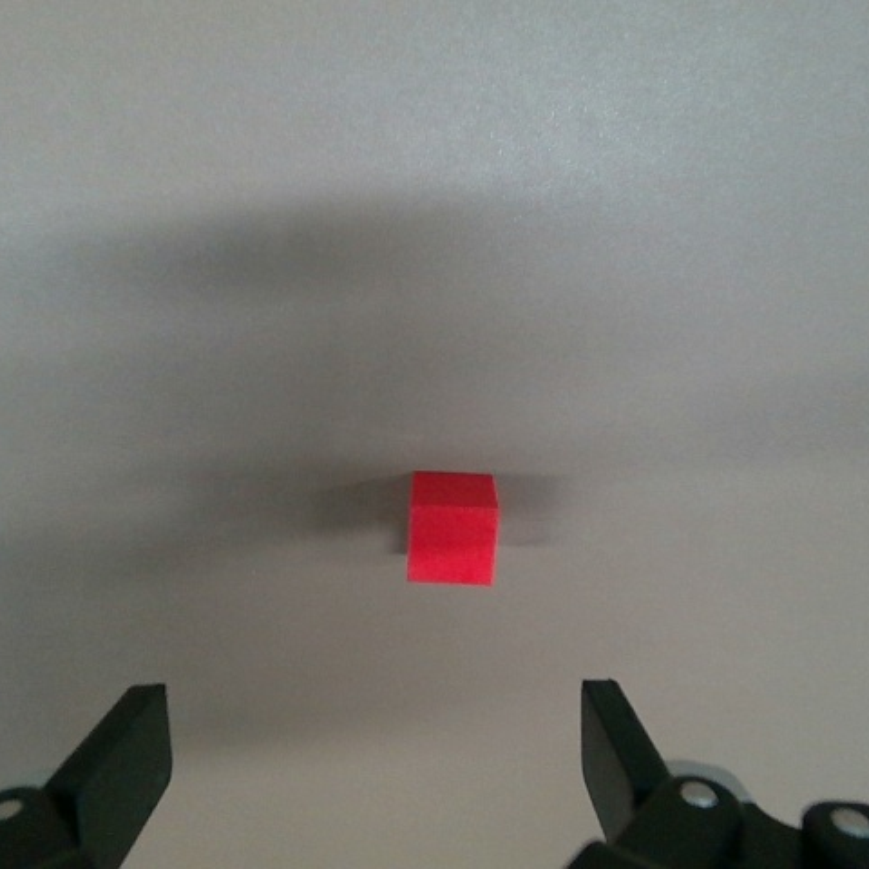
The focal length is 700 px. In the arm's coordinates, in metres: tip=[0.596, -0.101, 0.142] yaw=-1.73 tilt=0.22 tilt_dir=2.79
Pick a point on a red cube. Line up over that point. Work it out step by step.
Red cube: pixel (451, 506)
Going straight down, the gripper lands at: (407, 463)
Error right in the image: about 0.019 m
Error up in the image: about -0.007 m
Image right, in the arm's axes = (cos(yaw), sin(yaw)) = (cos(-1.73), sin(-1.73)) = (-0.159, -0.987)
Image up, in the arm's axes = (-sin(yaw), cos(yaw)) = (0.987, -0.159)
Move = error right * image right + error up * image up = 0.019 * (-0.159, -0.987) + (-0.007) * (0.987, -0.159) = (-0.010, -0.018) m
Target = tip + move = (0.596, -0.101) + (-0.010, -0.018) = (0.586, -0.119) m
Distance to move = sqrt((-0.010)^2 + (-0.018)^2) = 0.021 m
Lined up already (within 0.02 m)? 0.021 >= 0.02, so no
